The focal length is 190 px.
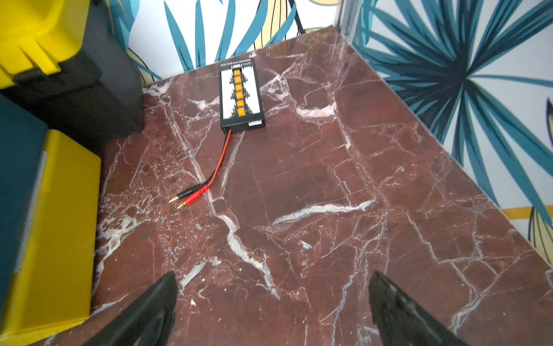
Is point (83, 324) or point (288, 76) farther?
point (288, 76)

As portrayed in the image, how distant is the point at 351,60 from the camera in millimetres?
362

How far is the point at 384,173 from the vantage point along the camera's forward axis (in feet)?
0.85

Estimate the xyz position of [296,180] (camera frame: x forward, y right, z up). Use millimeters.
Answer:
(267, 34, -12)

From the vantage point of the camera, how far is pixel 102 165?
303 mm

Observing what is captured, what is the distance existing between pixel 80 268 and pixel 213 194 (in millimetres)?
159

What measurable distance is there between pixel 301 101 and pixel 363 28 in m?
0.24

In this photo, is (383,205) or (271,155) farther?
(271,155)

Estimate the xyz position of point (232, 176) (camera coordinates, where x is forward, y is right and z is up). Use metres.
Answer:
(0.277, -0.056, -0.009)

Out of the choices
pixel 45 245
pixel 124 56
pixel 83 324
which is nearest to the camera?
pixel 45 245

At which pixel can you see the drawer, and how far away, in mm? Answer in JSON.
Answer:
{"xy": [59, 225], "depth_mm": 206}

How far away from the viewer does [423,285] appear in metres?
0.20

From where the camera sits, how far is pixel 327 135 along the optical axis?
0.967 feet

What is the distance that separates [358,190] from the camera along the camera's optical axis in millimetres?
254

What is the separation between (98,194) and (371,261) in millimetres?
374

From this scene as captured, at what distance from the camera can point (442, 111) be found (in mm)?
307

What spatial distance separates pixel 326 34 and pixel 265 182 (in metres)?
0.33

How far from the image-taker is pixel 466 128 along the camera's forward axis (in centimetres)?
28.2
